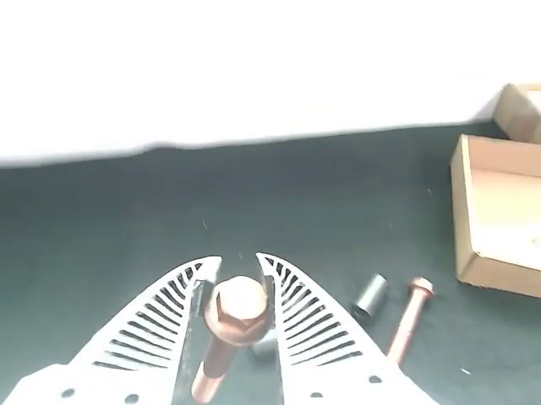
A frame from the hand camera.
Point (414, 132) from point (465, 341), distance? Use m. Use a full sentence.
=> distance from point (414, 132) to point (465, 341) is roughly 0.259 m
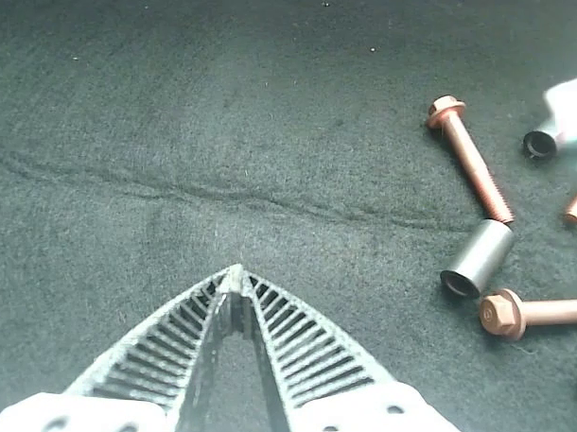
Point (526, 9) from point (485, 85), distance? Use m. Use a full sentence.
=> distance from point (526, 9) to point (485, 85) is roughly 0.083 m
